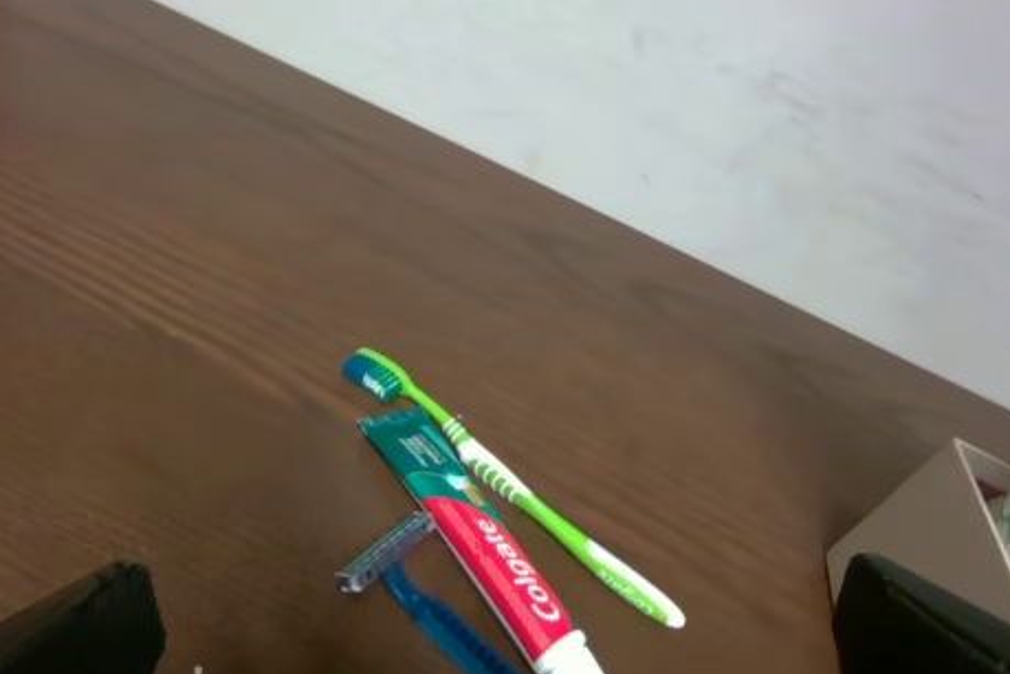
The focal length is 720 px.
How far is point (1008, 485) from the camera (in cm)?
31.2
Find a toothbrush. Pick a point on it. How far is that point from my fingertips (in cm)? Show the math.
Where the fingertips would meet: at (474, 596), depth ≈ 9.5 cm
Toothbrush: at (370, 366), depth ≈ 33.3 cm
Ahead = object depth - fingertip depth = 33.3 - 9.5 = 23.8 cm
Right of the fingertips ≈ -5.1 cm
Down from the fingertips ≈ -2.3 cm
Distance = √(ahead² + right² + down²) = √(23.8² + (-5.1)² + (-2.3)²) = 24.4 cm
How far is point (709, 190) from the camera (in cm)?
56.9
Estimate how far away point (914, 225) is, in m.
0.55
